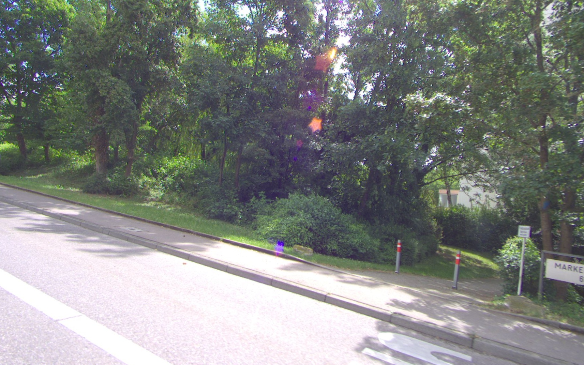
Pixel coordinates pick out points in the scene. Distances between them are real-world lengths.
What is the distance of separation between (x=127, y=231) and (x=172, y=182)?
1046cm

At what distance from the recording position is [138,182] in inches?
712

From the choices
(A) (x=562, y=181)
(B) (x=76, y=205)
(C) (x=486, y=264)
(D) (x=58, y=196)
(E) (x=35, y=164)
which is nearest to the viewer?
(A) (x=562, y=181)

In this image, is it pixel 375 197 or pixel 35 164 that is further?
pixel 35 164

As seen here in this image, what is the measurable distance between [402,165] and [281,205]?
16.9 ft

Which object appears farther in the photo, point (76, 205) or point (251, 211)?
point (251, 211)

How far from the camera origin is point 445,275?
1290 cm

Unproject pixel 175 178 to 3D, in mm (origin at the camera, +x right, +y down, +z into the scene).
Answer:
(-6837, -196, 19565)

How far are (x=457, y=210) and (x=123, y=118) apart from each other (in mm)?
22794

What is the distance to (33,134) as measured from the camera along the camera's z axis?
88.0ft

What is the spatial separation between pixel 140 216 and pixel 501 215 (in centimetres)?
2431

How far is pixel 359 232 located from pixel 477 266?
10.8 m

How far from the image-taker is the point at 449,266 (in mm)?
15939

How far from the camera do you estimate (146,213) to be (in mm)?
12054

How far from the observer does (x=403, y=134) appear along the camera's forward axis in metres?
12.5

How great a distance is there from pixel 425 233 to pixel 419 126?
1275cm

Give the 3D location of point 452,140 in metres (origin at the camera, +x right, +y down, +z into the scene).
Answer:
(6.28, -1.59, 13.40)

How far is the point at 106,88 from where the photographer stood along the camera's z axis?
16063 millimetres

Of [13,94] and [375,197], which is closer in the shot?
[375,197]

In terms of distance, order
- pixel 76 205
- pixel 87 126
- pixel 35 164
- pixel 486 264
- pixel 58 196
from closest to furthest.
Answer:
pixel 76 205
pixel 58 196
pixel 87 126
pixel 486 264
pixel 35 164

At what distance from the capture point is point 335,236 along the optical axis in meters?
10.4

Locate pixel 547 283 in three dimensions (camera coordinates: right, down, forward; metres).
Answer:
(5.43, 2.07, 7.22)

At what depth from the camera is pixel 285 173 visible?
16849 mm
